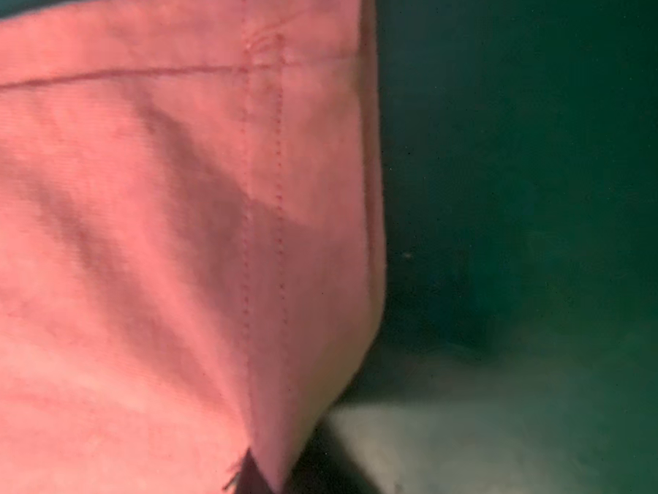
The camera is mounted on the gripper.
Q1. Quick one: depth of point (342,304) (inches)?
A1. 3.9

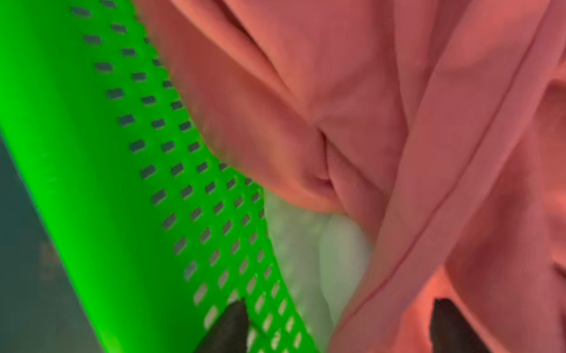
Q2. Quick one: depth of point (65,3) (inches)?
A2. 3.6

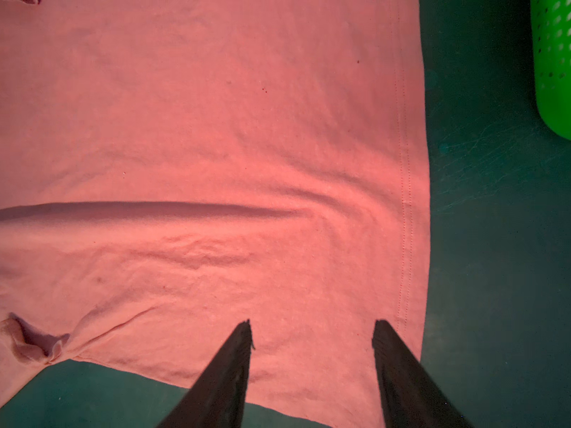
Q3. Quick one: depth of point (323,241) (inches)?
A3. 8.5

